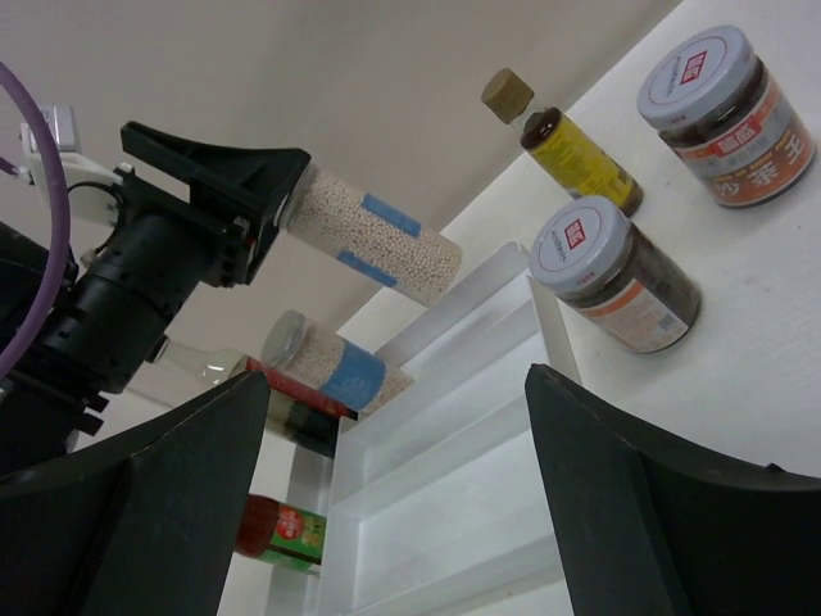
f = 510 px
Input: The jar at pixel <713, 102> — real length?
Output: roughly 4.2 inches
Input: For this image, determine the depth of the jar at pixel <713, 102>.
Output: roughly 10.5 inches
